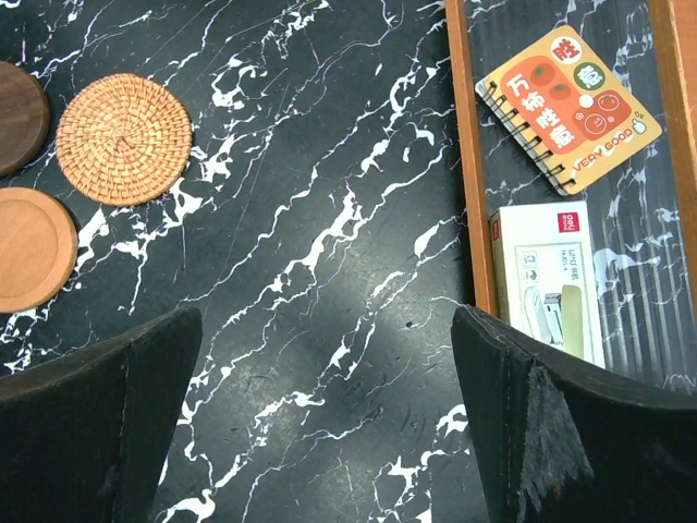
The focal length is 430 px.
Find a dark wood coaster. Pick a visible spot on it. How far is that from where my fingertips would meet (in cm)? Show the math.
Where the fingertips would meet: at (325, 313), depth ≈ 14.9 cm
Dark wood coaster: at (25, 114), depth ≈ 30.8 cm
Ahead = object depth − fingertip depth = 30.8 − 14.9 = 15.9 cm
Right of the fingertips ≈ -22.8 cm
Down from the fingertips ≈ -12.6 cm
Straight-line distance = √(ahead² + right² + down²) = √(15.9² + (-22.8)² + (-12.6)²) = 30.5 cm
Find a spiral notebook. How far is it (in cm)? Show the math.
Pixel: (558, 98)
Edge pixels: (522, 52), (615, 166)
Apparent size = √((615 − 522)² + (166 − 52)²) = 147 px
True size ≈ 10.3 cm
Depth = focal length × true size / apparent size = 430 × 10.3 / 147 = 30.1 cm
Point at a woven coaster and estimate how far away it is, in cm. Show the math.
Pixel: (124, 130)
Edge pixels: (83, 192), (164, 90)
Apparent size = √((164 − 83)² + (192 − 90)²) = 130 px
True size ≈ 9.4 cm
Depth = focal length × true size / apparent size = 430 × 9.4 / 130 = 31.1 cm
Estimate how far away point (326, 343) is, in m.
0.30
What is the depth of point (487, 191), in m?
0.31
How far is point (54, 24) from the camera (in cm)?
32.3
